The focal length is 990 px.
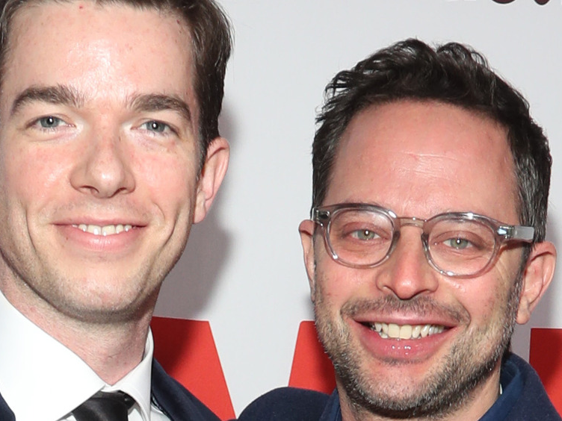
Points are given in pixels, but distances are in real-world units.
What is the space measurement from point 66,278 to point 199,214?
0.43 metres

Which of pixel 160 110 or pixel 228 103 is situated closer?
pixel 160 110

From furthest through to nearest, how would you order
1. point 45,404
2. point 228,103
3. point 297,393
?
1. point 228,103
2. point 297,393
3. point 45,404

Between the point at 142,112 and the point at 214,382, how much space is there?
4.65 ft

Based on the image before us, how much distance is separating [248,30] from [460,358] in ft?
5.00

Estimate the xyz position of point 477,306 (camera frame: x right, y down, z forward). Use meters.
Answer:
(0.48, 0.23, 2.42)

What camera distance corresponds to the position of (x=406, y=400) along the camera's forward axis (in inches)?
94.3

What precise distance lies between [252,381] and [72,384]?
1.25m

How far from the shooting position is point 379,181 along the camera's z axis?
2.46 m

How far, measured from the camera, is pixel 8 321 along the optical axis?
7.72 ft

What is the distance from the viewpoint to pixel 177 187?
2.38 m

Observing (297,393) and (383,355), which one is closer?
(383,355)

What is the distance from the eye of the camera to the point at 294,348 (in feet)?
11.6

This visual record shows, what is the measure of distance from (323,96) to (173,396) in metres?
1.27

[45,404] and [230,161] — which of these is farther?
[230,161]

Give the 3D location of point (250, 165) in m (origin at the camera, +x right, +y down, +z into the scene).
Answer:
(-0.11, -0.16, 3.48)

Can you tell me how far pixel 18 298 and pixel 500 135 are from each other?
1270 mm

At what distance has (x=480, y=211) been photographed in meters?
2.44

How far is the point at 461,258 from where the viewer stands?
2.42m

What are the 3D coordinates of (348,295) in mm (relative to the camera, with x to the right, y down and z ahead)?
(166, 210, 2443)

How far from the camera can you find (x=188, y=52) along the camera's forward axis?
8.19 feet

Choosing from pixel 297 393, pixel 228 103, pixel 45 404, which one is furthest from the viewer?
pixel 228 103

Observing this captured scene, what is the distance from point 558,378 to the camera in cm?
370
